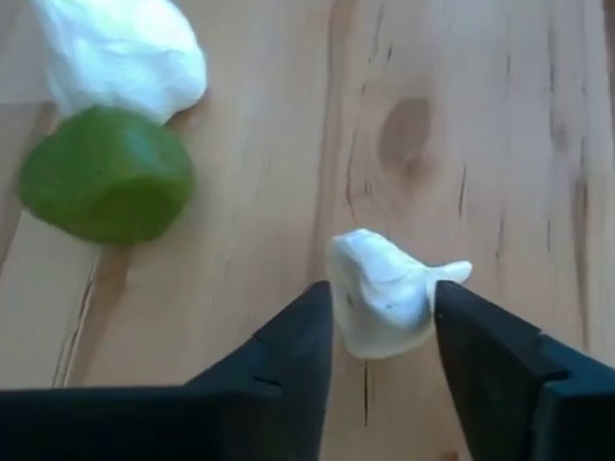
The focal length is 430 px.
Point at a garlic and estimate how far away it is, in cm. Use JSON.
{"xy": [384, 283], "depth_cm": 10.7}
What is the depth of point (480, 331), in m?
0.08
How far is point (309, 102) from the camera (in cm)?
15.8
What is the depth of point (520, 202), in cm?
13.1
